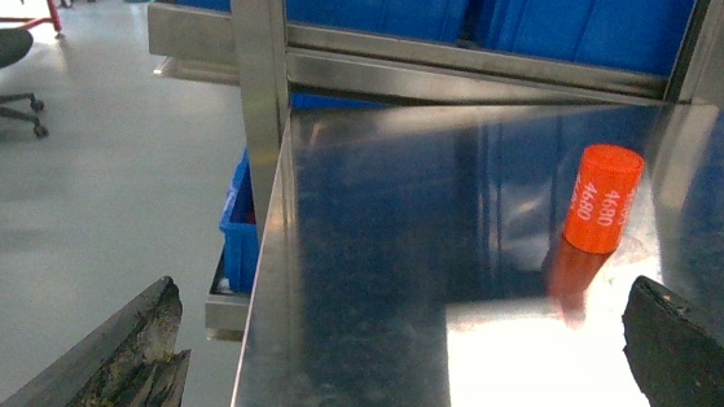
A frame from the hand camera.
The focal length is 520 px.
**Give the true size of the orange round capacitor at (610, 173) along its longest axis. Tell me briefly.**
The estimate for the length of the orange round capacitor at (610, 173) is 3.6 inches.

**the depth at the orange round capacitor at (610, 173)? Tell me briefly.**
Looking through the camera, the orange round capacitor at (610, 173) is about 16.1 inches away.

